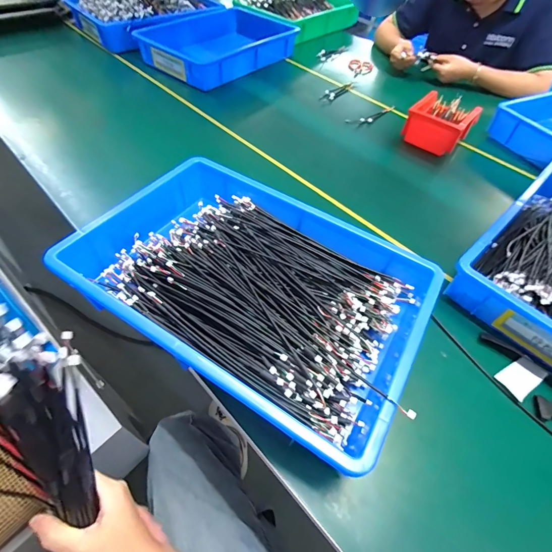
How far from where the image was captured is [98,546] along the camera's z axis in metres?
0.284

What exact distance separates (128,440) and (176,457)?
9.8 cm

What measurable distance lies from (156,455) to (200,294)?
0.366m

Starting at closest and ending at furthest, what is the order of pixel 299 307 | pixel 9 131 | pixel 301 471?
pixel 301 471 < pixel 299 307 < pixel 9 131

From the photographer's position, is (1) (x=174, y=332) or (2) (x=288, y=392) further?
(1) (x=174, y=332)

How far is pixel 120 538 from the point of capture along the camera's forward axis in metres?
0.293

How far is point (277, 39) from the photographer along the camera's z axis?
0.938 meters

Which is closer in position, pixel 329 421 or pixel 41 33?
pixel 329 421

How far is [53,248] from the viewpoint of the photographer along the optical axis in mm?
405

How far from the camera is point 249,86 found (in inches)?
36.95

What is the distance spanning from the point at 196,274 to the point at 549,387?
0.483 m

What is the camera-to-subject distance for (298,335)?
0.379 m

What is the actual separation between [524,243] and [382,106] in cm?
57.1

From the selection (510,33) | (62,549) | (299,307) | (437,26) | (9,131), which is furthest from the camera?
(9,131)

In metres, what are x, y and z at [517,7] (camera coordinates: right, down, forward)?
(0.687, -0.763, 0.915)

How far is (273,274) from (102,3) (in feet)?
3.407

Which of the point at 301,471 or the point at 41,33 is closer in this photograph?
the point at 301,471

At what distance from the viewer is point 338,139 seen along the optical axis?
0.906m

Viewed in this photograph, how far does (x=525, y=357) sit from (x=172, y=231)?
1.746 feet

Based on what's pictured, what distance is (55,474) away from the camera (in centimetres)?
25.6

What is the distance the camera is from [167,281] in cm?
41.4

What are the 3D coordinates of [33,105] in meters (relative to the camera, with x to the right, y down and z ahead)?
(-0.846, -0.596, 1.125)

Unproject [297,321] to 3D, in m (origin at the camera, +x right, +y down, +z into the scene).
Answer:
(0.027, 0.056, 0.402)
